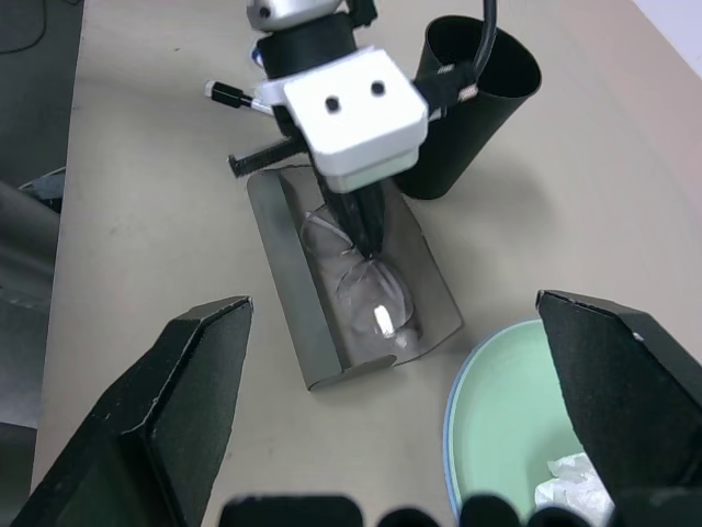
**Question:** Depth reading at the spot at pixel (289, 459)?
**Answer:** 232 millimeters

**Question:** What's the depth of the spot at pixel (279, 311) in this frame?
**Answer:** 270 millimeters

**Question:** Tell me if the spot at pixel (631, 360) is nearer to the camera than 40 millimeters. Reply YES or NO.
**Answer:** NO

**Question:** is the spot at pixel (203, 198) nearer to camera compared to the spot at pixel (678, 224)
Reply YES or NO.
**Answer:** YES

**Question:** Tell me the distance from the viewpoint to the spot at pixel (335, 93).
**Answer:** 153 millimeters

